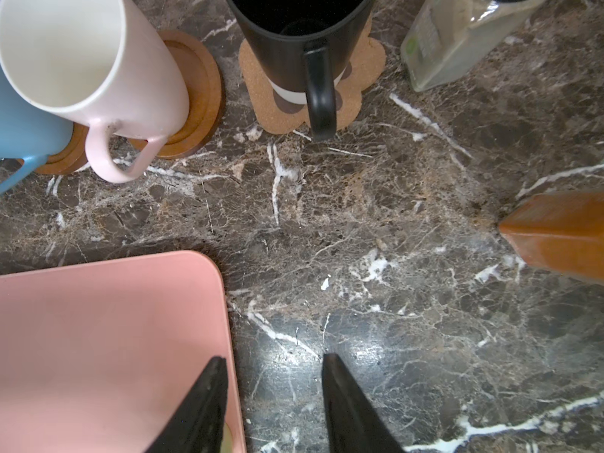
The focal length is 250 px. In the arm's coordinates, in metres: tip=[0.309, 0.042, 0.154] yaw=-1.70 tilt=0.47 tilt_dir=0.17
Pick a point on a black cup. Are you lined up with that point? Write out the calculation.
Black cup: pixel (319, 36)
Going straight down, the gripper lands at: (295, 279)
Error right in the picture: about 0.018 m
Error up in the picture: about 0.135 m
Picture right, in the arm's axes = (cos(yaw), sin(yaw)) = (cos(-1.70), sin(-1.70)) = (-0.129, -0.992)
Picture up, in the arm's axes = (-sin(yaw), cos(yaw)) = (0.992, -0.129)
Move = error right * picture right + error up * picture up = 0.018 * (-0.129, -0.992) + 0.135 * (0.992, -0.129) = (0.132, -0.035) m
New position = tip + move = (0.309, 0.042) + (0.132, -0.035) = (0.441, 0.007) m
Distance to move = sqrt(0.132^2 + (-0.035)^2) = 0.137 m
Lined up (within 0.02 m)? 0.137 >= 0.02, so no
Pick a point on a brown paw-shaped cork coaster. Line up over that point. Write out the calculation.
Brown paw-shaped cork coaster: pixel (281, 115)
Going straight down, the gripper lands at: (295, 279)
Error right in the picture: about -0.012 m
Error up in the picture: about 0.140 m
Picture right, in the arm's axes = (cos(yaw), sin(yaw)) = (cos(-1.70), sin(-1.70)) = (-0.129, -0.992)
Picture up, in the arm's axes = (-sin(yaw), cos(yaw)) = (0.992, -0.129)
Move = error right * picture right + error up * picture up = -0.012 * (-0.129, -0.992) + 0.140 * (0.992, -0.129) = (0.140, -0.006) m
New position = tip + move = (0.309, 0.042) + (0.140, -0.006) = (0.449, 0.036) m
Distance to move = sqrt(0.140^2 + (-0.006)^2) = 0.140 m
Already lined up (within 0.02 m)? 0.140 >= 0.02, so no
